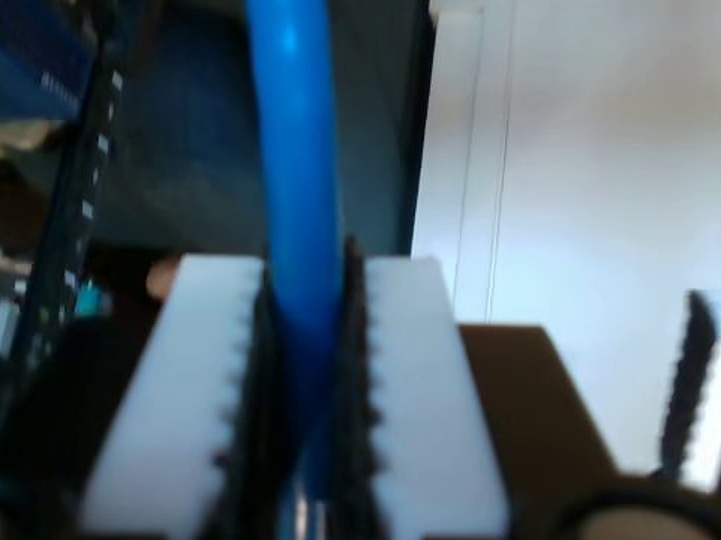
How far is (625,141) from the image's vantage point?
1879 millimetres

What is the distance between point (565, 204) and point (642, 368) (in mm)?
367

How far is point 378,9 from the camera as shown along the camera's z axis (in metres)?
1.67

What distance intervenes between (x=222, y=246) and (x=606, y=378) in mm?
831

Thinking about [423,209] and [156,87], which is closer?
[156,87]

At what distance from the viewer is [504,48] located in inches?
80.01

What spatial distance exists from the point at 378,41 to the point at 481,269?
0.51 metres

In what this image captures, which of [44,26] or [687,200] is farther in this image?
[687,200]

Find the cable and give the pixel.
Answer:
[293,153]

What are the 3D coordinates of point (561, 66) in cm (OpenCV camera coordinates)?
(42.8, -43.3, 197.8)

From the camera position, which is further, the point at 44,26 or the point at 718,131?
the point at 718,131

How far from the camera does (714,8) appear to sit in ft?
6.30

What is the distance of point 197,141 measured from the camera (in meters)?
1.12

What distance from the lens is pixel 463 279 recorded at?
1877mm

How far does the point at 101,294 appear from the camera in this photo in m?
3.14

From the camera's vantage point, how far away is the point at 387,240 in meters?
1.76

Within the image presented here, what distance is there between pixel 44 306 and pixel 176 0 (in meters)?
0.77

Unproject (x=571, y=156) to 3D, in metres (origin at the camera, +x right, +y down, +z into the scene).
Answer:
(0.434, -0.233, 1.903)
